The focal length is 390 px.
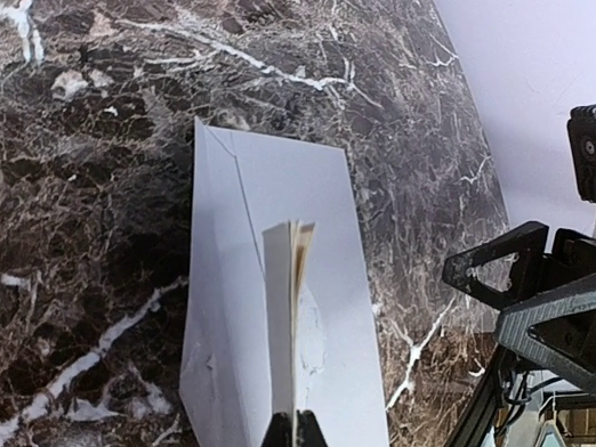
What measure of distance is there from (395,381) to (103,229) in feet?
0.733

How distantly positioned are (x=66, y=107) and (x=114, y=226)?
53 mm

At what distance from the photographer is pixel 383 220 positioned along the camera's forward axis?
28.7cm

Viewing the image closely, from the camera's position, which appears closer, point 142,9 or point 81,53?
point 81,53

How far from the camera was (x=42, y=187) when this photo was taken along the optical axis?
124mm

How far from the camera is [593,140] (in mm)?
169

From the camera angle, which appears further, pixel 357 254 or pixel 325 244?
pixel 357 254

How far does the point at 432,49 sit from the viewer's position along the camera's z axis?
481 millimetres

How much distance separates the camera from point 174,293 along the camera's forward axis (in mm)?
157

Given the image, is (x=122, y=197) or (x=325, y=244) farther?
(x=325, y=244)

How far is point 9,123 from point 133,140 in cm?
5.4

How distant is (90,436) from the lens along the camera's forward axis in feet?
0.385

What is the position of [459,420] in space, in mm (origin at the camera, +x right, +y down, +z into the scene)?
(164, 198, 339)

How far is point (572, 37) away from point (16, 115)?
2.445 feet

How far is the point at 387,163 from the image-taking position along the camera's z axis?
1.018 ft

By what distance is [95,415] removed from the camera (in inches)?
4.76

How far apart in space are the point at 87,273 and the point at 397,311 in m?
0.218

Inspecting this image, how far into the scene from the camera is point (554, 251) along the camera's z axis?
22.9 cm

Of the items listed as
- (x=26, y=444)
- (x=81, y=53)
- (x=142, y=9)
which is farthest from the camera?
(x=142, y=9)

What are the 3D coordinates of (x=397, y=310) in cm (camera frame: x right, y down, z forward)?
(7.4, 6.5, 28.0)

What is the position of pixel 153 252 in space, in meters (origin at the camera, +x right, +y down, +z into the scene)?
(-0.060, 0.012, 0.154)

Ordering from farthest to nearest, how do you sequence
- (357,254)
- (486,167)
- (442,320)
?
(486,167) → (442,320) → (357,254)

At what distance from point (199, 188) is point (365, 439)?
18.5cm
